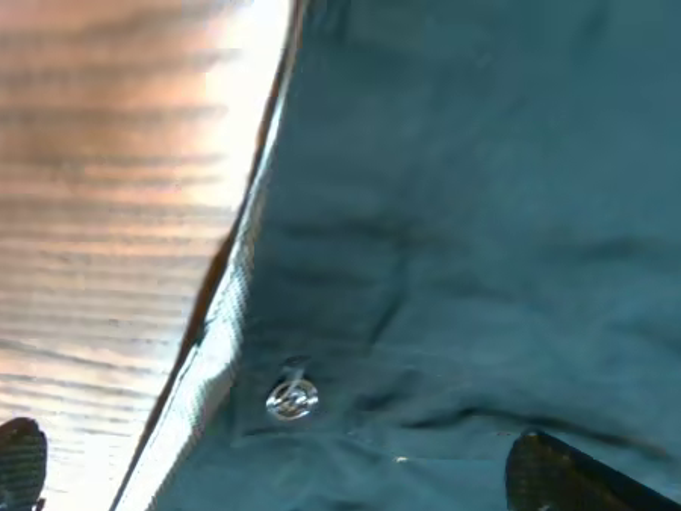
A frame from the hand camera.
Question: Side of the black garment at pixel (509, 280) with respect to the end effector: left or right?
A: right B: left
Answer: A

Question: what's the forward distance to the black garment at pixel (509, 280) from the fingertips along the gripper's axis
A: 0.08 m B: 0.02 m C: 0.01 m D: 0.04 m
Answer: A

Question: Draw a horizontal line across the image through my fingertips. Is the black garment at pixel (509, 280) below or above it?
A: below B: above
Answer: B

